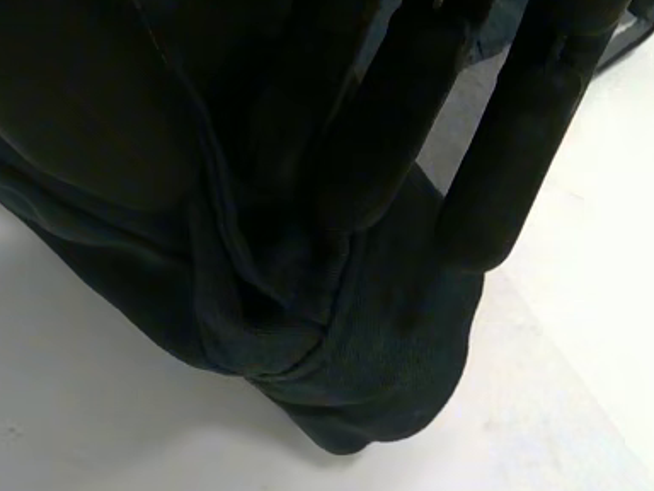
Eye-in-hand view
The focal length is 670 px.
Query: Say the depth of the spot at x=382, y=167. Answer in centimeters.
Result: Roughly 12.3 centimeters.
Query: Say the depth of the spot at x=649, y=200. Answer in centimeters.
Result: Roughly 32.6 centimeters.
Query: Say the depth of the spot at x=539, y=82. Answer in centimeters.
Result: Roughly 12.0 centimeters.
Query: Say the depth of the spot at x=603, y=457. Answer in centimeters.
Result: Roughly 23.2 centimeters.
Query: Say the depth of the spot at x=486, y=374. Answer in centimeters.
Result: Roughly 22.1 centimeters.
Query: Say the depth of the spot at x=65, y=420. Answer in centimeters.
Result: Roughly 14.6 centimeters.
